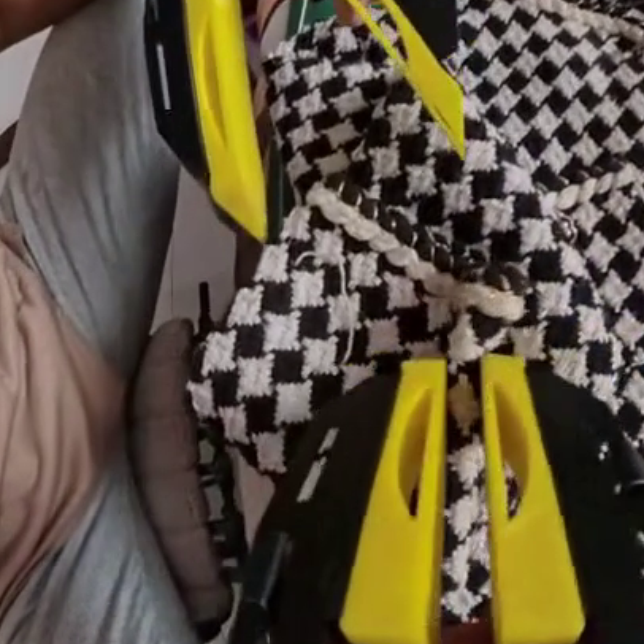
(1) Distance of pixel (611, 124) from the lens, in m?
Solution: It's roughly 0.254 m from the lens.
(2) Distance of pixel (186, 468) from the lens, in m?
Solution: It's roughly 0.475 m from the lens.
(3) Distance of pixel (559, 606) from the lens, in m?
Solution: It's roughly 0.051 m from the lens.
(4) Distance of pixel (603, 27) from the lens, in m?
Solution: It's roughly 0.268 m from the lens.
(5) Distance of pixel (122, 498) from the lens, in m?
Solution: It's roughly 0.432 m from the lens.
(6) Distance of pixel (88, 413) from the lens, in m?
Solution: It's roughly 0.413 m from the lens.
